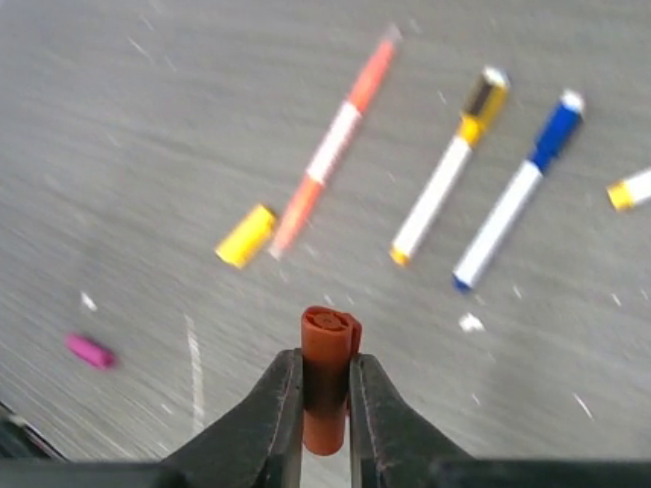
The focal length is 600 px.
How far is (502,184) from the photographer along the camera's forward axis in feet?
1.020

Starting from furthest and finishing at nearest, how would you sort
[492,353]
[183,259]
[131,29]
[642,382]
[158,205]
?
[131,29] > [158,205] > [183,259] > [492,353] > [642,382]

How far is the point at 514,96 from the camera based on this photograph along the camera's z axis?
0.323m

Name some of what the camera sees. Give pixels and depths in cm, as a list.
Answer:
- brown cap (327, 336): 13.6 cm
- yellow cap (245, 234): 36.9 cm
- yellow-capped pen (443, 174): 32.1 cm
- orange pen (338, 143): 36.0 cm
- blue-capped pen (514, 201): 29.7 cm
- magenta cap (90, 350): 40.3 cm

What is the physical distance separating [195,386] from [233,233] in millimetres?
100

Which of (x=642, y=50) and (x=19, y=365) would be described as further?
(x=19, y=365)

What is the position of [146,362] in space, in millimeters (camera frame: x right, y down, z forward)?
(-117, 78, 389)

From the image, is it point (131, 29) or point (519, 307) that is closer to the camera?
point (519, 307)

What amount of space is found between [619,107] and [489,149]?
6.5cm

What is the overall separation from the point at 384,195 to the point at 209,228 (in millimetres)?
124

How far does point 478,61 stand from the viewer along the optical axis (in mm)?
340

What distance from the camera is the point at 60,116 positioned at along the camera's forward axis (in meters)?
0.515

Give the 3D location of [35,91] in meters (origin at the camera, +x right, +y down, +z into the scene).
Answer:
(-0.257, -0.134, 0.544)

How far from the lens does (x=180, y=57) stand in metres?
0.462

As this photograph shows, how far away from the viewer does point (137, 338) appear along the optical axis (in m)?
0.400

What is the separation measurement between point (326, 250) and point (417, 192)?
62mm

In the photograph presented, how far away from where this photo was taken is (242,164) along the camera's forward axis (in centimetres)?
40.0

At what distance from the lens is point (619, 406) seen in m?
0.253
